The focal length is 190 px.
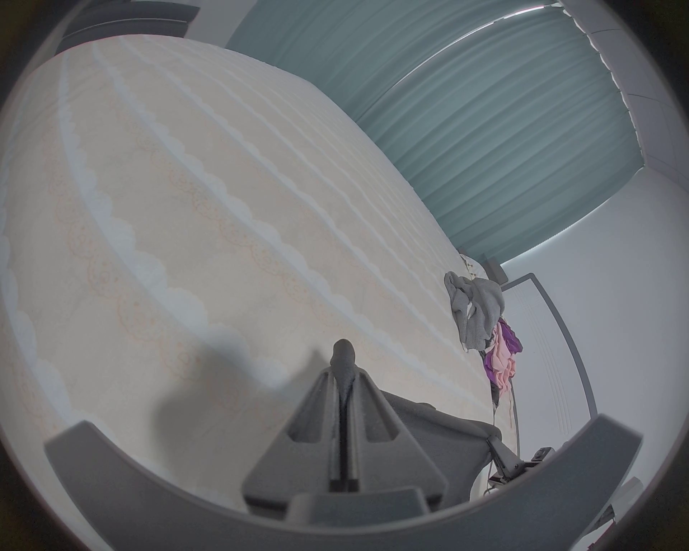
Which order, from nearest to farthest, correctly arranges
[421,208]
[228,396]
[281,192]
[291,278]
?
[228,396] → [291,278] → [281,192] → [421,208]

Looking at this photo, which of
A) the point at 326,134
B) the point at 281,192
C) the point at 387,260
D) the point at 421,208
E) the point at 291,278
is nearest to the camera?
the point at 291,278

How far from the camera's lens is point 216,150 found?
127mm

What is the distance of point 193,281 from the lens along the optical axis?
0.275ft

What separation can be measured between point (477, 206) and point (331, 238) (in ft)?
5.15

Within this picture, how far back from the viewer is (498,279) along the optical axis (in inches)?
49.10

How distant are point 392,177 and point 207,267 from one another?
73.2cm

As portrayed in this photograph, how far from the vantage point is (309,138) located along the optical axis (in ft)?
0.91

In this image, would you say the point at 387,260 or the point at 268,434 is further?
the point at 387,260

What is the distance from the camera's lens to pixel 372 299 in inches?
7.45

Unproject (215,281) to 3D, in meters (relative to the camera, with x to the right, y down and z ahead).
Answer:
(-0.072, 0.003, 0.093)

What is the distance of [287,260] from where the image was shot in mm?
136

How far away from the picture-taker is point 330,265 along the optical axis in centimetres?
16.7

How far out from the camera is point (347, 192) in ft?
0.88

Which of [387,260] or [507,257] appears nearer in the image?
[387,260]

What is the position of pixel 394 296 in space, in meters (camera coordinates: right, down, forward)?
(0.063, 0.025, 0.224)

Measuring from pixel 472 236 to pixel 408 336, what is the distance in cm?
162.1

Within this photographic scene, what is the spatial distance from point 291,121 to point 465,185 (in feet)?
4.64

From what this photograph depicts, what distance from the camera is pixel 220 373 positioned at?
75 mm

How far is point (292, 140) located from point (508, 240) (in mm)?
1840

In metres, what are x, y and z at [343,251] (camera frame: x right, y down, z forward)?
(0.000, -0.025, 0.191)

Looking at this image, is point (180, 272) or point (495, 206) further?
point (495, 206)

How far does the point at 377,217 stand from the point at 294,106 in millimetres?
328
